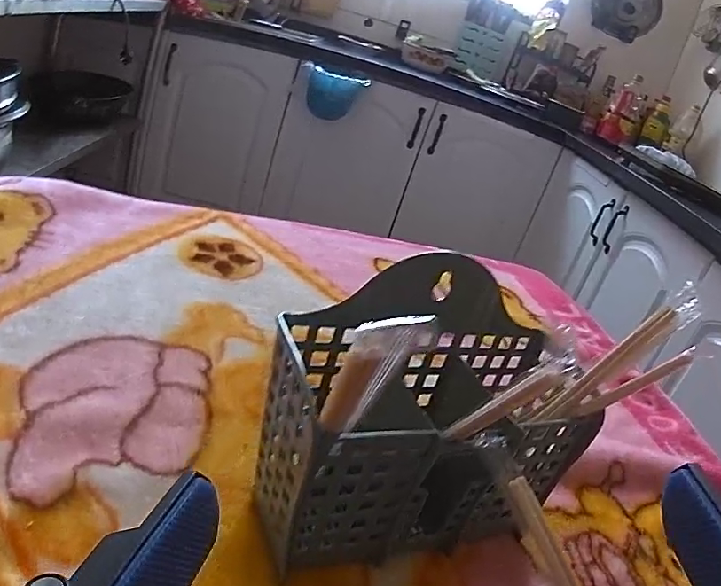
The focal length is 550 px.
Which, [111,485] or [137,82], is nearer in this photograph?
[111,485]

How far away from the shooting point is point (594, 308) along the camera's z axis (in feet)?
3.976

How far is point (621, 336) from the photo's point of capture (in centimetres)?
106.8

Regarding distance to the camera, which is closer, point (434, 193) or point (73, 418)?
point (73, 418)

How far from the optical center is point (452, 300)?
301 millimetres

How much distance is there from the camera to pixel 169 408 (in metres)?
0.352

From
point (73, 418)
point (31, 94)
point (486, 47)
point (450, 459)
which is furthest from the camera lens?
point (486, 47)

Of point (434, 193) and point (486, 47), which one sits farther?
point (486, 47)

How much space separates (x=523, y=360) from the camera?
0.342 metres

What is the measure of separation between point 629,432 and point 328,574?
0.353 metres

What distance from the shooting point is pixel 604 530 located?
35.3cm

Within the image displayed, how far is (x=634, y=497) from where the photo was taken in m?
0.397

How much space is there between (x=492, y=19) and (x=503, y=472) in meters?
2.046

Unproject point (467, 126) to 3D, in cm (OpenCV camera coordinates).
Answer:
(30.6, -49.5, 154.2)

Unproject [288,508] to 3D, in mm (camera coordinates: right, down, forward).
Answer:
(-36, 102, 246)

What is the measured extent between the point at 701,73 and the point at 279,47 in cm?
156.5

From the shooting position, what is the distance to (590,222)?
1321 millimetres

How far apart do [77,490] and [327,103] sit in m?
1.341

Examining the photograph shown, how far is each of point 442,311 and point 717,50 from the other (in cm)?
208.6

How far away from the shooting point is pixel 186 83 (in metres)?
1.486

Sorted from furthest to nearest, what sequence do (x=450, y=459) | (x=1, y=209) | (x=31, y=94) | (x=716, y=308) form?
(x=31, y=94) → (x=716, y=308) → (x=1, y=209) → (x=450, y=459)

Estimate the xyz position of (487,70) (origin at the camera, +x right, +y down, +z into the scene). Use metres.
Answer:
(0.463, -0.862, 1.940)

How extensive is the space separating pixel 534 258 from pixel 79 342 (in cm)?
143.2
